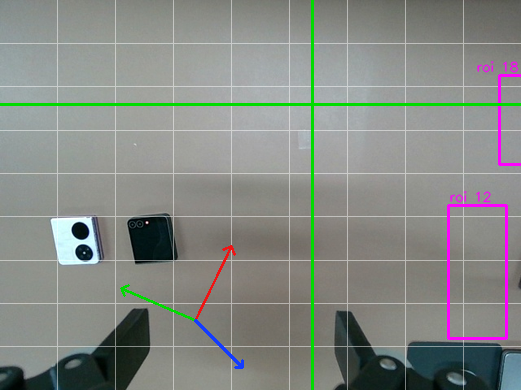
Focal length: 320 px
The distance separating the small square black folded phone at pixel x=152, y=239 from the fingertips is 414 mm.
